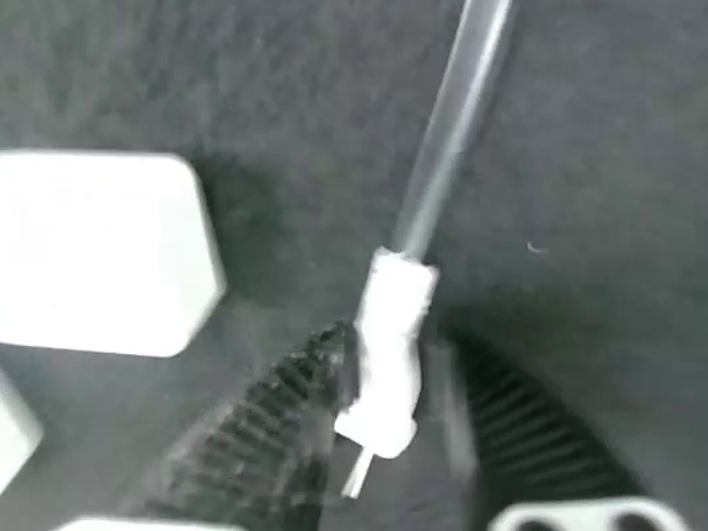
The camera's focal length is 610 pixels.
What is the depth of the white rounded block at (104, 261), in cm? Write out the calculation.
Physical size ≈ 3.4 cm
Opposite edges: (103, 352), (106, 152)
Size in pixels = sqrt((106 - 103)^2 + (352 - 152)^2) = 200 px
Distance from the camera = focal length * physical size / size in pixels = 610 * 3.4 / 200 = 10.4 cm
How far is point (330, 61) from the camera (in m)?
0.099
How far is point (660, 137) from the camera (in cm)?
10.2
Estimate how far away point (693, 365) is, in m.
0.124
